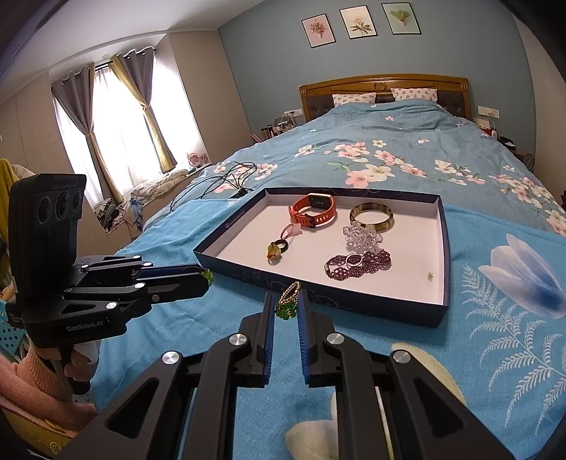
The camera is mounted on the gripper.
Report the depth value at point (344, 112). 162.6 centimeters or so.
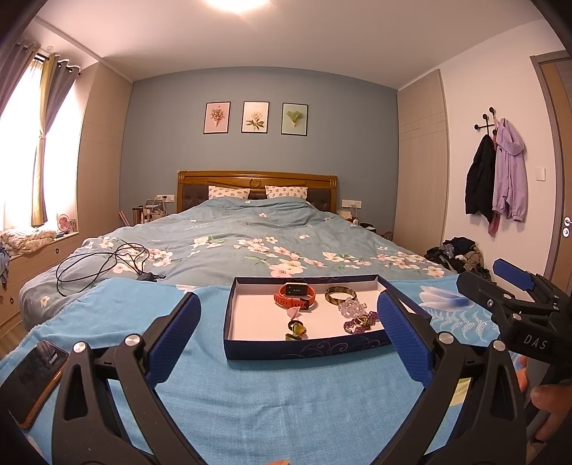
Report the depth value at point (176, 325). 7.9 centimeters or so.
